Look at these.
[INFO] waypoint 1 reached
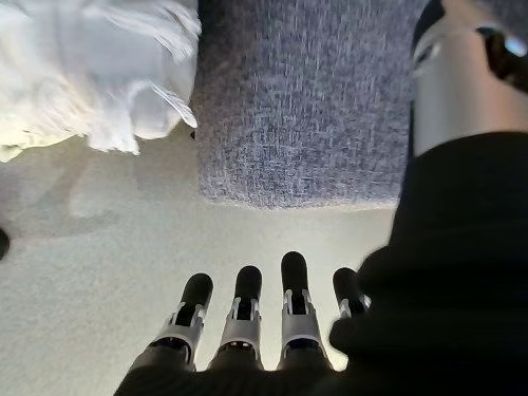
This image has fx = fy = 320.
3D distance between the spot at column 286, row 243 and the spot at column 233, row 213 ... 13.8cm.
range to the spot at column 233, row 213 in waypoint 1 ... 58.2cm.
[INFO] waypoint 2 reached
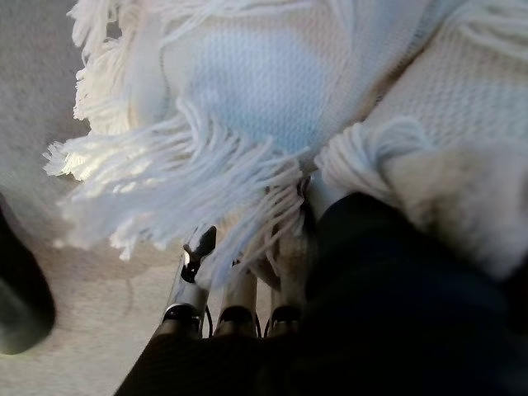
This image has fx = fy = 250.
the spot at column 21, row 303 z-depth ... 22.5cm.
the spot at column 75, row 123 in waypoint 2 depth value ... 26.3cm.
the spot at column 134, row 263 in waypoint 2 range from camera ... 27.2cm.
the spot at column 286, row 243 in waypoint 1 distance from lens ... 64.9cm.
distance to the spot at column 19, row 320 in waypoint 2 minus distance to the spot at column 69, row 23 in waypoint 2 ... -4.9cm.
